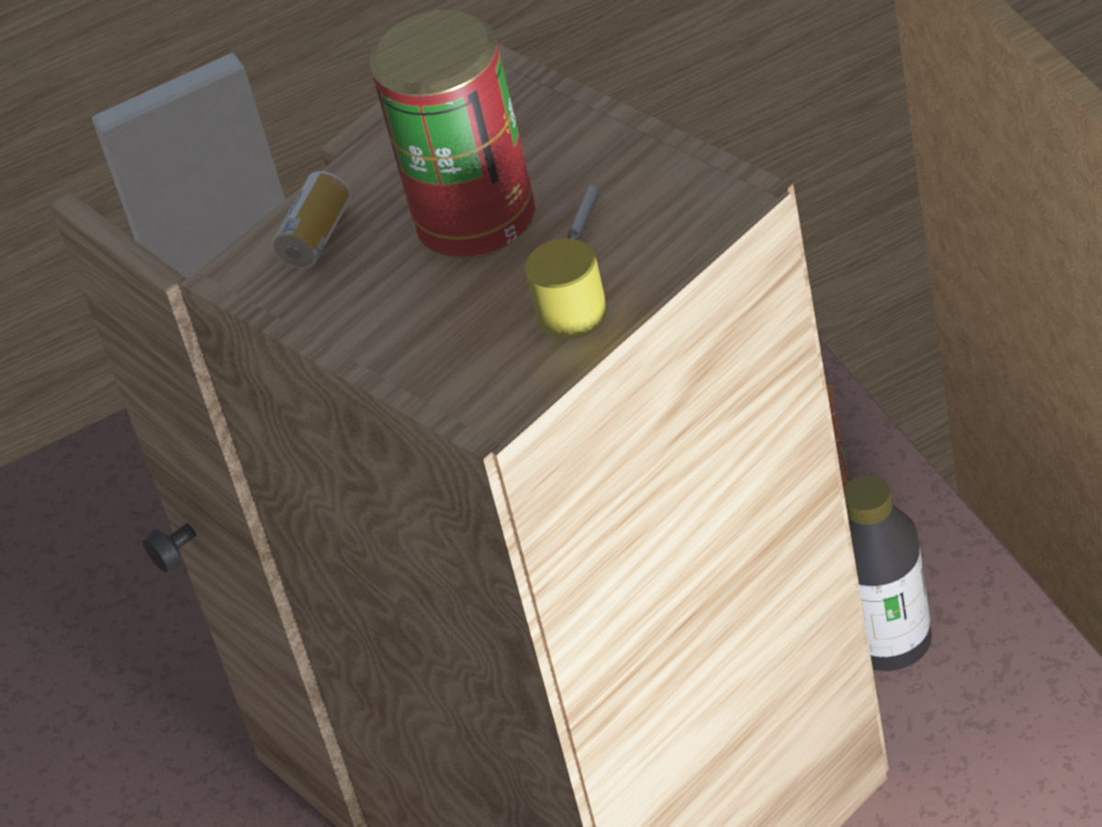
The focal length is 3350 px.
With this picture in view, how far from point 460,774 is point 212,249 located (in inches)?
70.69

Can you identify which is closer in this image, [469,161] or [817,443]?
[469,161]

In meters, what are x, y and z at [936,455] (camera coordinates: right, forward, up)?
(0.410, 3.572, -0.045)

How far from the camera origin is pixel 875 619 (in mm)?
2149

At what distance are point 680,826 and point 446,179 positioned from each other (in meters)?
0.44

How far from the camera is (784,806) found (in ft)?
6.70

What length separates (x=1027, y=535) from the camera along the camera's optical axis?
2894 mm

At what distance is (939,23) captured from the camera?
2551 mm

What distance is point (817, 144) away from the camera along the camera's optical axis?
12.964ft

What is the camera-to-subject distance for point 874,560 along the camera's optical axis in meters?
2.11

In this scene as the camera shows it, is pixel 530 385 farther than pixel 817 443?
No

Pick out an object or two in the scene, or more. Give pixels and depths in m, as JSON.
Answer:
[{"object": "cylinder", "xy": [566, 288], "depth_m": 1.697}, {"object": "can", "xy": [454, 132], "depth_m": 1.713}]

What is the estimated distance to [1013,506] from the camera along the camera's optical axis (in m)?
2.89

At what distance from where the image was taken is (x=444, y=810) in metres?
2.03

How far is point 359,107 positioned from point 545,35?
251 millimetres

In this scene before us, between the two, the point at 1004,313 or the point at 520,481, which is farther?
the point at 1004,313

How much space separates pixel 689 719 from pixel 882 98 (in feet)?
7.11

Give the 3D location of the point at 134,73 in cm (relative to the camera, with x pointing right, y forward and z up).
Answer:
(-53.0, 427.2, 43.2)
